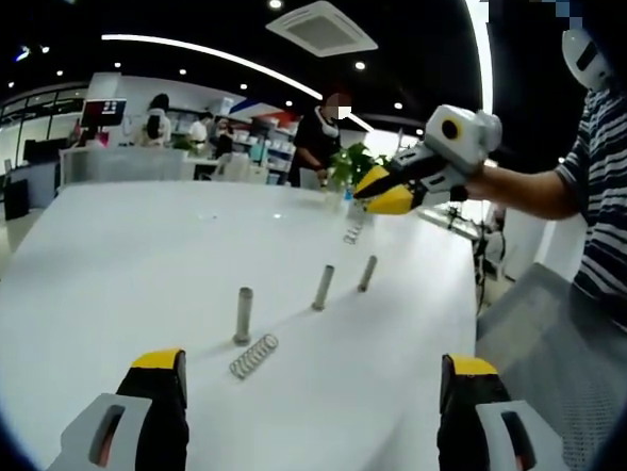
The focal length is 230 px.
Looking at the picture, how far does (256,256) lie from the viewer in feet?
1.242

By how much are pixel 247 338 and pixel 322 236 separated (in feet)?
1.363

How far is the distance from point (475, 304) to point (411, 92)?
412.2 centimetres

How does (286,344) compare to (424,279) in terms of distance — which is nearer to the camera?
(286,344)

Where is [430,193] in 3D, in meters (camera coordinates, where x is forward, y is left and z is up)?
(0.209, -0.120, 0.045)

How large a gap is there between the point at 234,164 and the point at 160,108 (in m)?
1.241

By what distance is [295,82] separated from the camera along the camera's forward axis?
387.7 centimetres

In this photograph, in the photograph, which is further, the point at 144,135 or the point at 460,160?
the point at 144,135

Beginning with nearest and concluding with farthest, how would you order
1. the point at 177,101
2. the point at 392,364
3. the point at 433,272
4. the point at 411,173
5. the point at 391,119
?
the point at 392,364 < the point at 411,173 < the point at 433,272 < the point at 177,101 < the point at 391,119

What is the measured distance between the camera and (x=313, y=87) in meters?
4.065

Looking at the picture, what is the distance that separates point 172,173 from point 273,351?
1049mm

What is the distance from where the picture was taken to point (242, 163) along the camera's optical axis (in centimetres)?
270.8

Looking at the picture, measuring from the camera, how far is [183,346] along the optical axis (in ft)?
0.522

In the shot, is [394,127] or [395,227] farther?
[394,127]

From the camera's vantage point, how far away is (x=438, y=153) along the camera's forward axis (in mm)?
235

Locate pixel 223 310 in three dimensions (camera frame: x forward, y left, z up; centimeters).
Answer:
(22.4, 10.0, -8.1)

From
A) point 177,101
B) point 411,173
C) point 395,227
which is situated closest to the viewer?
point 411,173

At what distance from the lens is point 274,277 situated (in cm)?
32.4

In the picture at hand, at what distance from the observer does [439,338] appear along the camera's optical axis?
0.835 feet

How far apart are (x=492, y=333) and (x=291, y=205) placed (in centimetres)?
80.3

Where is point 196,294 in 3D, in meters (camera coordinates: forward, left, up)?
(0.236, 0.140, -0.068)

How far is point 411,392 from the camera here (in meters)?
0.162

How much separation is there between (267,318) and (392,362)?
5.70 inches
